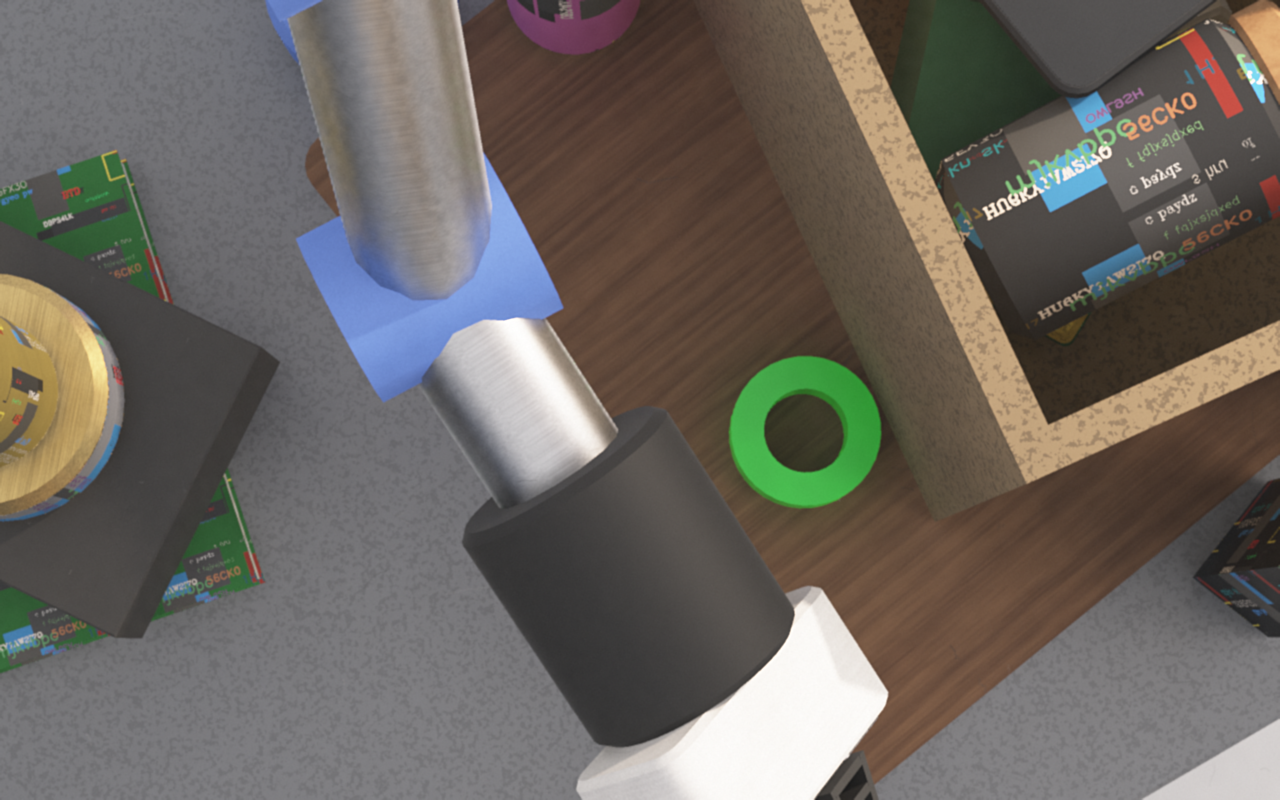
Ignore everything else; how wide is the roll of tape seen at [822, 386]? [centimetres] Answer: Maybe 5.8 centimeters.
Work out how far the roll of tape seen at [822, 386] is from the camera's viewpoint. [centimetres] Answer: The roll of tape seen at [822, 386] sits about 91.4 centimeters away.
